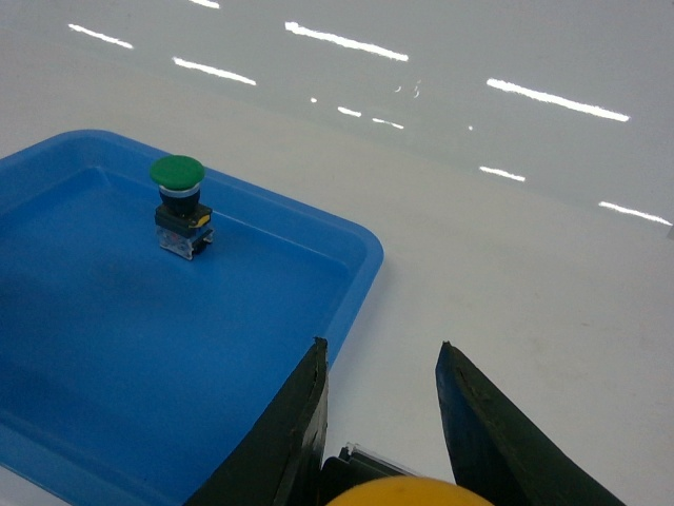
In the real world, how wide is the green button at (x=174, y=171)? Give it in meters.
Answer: 0.037
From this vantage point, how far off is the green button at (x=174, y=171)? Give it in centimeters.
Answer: 30.2
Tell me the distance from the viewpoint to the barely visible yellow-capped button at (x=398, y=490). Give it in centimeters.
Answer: 6.1
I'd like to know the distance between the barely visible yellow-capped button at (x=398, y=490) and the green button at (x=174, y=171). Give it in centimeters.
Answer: 29.1
